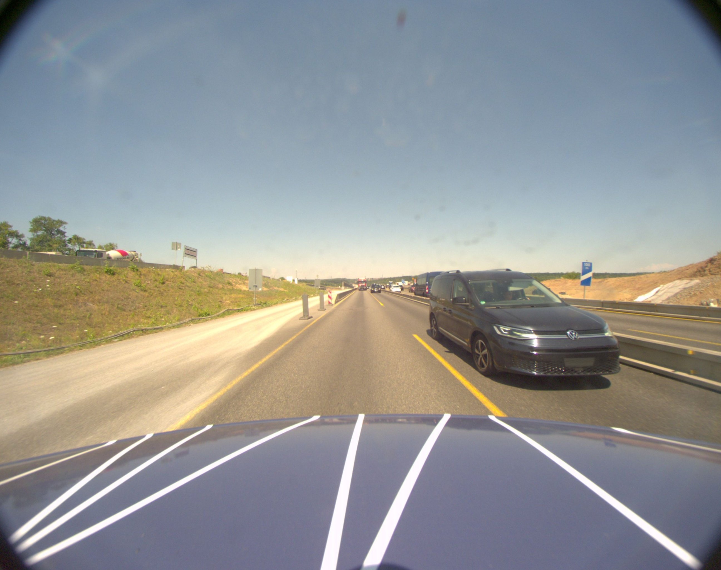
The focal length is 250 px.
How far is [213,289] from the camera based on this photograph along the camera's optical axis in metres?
23.5

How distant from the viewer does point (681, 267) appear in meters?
42.4

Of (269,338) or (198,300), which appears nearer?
(269,338)

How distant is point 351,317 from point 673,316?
42.0ft

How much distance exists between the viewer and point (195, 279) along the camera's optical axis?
23.6 m

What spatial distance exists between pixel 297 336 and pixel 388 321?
4.43m

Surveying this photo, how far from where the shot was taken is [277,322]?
40.6 feet

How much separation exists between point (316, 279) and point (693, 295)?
179 ft

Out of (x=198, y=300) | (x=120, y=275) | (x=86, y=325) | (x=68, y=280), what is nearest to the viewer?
(x=86, y=325)

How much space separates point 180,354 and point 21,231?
9290 centimetres

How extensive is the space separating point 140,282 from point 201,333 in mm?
11515

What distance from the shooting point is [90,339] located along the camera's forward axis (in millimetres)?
8882

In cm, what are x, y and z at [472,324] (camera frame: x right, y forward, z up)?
(217, 497, -71)

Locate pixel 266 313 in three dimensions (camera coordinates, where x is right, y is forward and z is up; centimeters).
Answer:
(-648, 1709, -171)

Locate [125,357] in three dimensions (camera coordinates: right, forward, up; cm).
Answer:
(-629, 673, -185)

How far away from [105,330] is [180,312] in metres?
5.04

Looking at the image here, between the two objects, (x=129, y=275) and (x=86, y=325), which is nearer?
(x=86, y=325)

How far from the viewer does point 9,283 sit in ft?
34.7

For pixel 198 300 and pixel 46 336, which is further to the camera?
pixel 198 300

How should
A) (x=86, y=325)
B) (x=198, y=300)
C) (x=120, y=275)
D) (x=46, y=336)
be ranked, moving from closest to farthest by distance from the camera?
1. (x=46, y=336)
2. (x=86, y=325)
3. (x=120, y=275)
4. (x=198, y=300)

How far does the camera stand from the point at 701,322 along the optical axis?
28.5 feet

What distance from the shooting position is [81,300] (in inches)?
482

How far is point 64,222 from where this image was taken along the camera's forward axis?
67.3 m
